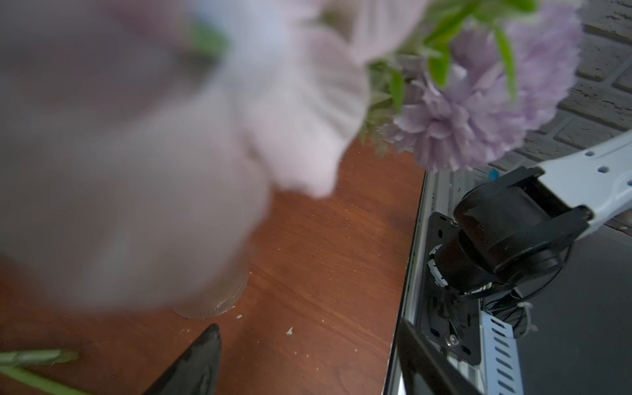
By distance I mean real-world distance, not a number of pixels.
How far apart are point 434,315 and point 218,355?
27.0 centimetres

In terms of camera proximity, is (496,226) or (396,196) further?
(396,196)

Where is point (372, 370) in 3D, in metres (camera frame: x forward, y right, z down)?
(0.229, 0.064, 0.161)

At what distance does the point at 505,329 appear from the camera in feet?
0.914

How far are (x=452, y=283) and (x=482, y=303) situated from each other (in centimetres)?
5.6

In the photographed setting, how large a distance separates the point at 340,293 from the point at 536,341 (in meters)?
0.251

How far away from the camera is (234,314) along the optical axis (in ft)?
0.775

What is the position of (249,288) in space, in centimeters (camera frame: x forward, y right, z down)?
(25.6, -7.1, 9.2)

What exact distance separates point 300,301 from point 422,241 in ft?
0.681

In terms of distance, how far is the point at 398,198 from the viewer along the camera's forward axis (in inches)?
15.54

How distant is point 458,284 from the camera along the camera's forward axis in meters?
0.279

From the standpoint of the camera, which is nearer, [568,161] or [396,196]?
[568,161]

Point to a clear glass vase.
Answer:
[212, 300]

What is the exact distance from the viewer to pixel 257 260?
0.279m

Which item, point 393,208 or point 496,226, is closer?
point 496,226

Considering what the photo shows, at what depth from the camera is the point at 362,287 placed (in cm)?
28.3

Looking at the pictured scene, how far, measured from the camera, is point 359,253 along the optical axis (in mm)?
314

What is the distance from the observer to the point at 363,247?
1.053ft
